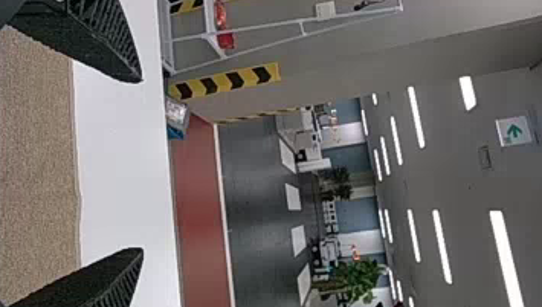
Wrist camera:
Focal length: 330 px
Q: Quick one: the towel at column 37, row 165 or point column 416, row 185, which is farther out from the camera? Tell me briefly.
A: Point column 416, row 185, by depth.
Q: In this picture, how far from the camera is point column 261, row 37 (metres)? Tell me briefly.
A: Its depth is about 2.28 metres.
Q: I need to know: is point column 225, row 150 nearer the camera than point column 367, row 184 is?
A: yes
